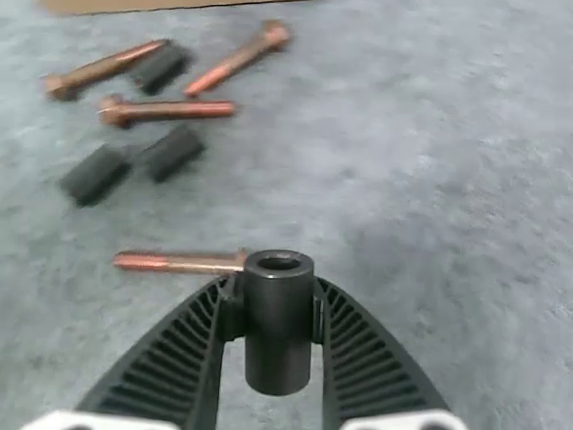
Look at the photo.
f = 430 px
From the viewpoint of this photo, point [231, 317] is 120mm away.
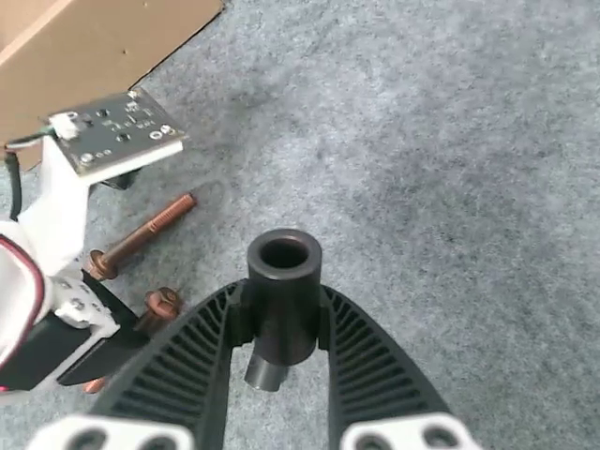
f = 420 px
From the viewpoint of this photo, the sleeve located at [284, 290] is 108mm away.
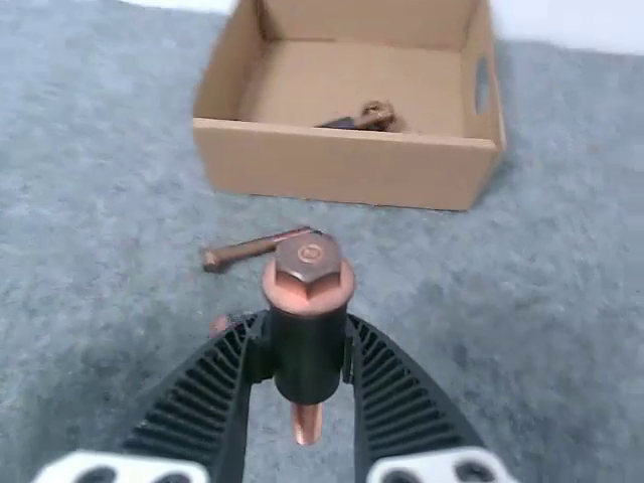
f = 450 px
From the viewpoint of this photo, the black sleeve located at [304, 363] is 118mm away.
